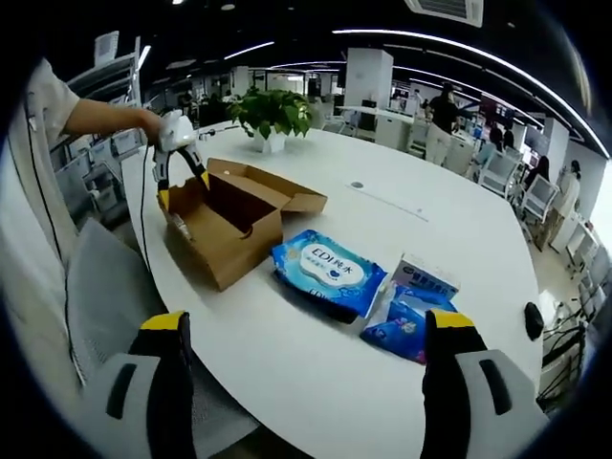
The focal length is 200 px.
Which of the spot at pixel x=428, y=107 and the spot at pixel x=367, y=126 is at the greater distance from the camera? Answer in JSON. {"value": "spot at pixel x=367, y=126"}
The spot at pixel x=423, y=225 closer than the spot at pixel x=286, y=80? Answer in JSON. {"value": true}
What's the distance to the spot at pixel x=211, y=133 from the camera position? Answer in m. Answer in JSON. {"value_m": 1.22}
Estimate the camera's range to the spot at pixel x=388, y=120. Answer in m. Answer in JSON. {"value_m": 2.66}
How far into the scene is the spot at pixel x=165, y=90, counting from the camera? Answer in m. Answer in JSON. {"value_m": 3.81}
